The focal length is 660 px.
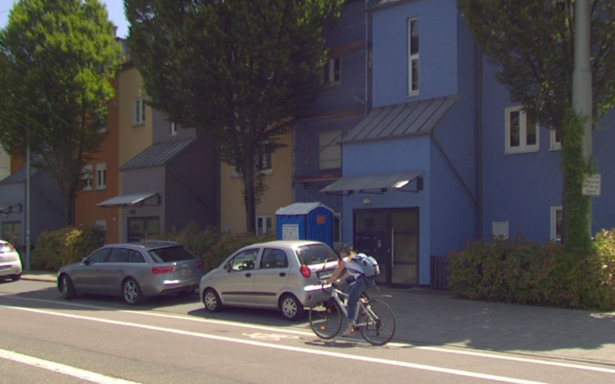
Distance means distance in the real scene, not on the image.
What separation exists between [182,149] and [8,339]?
1623 centimetres

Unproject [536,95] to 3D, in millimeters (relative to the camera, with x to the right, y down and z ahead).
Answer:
(6093, -2498, 17895)

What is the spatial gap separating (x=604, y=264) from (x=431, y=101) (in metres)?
7.36

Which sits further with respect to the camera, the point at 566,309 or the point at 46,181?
the point at 46,181

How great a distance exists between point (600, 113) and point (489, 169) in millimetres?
4285

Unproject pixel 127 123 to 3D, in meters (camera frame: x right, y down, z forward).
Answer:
(-8.28, -3.09, 30.67)

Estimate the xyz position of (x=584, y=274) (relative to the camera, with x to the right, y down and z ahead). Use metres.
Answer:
(5.38, 1.56, 12.91)

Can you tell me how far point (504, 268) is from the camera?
14.0m

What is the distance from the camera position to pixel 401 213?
1758 cm

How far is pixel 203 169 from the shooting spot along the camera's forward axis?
25.8m

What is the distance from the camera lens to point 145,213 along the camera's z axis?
2513 cm

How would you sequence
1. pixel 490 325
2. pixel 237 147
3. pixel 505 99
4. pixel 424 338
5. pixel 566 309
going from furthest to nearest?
1. pixel 237 147
2. pixel 505 99
3. pixel 566 309
4. pixel 490 325
5. pixel 424 338

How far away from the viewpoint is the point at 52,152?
27.2 metres

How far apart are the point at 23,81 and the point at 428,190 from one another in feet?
57.4

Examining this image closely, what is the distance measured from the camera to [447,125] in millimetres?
17762

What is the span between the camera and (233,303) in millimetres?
13941

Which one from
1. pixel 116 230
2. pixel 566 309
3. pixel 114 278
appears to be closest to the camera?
pixel 566 309

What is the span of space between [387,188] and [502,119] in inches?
168

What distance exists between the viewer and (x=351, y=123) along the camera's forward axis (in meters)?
22.0

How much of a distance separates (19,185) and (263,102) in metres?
18.1

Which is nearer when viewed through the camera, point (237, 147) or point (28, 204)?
point (237, 147)

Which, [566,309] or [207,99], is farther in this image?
[207,99]

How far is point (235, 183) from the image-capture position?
25609 mm
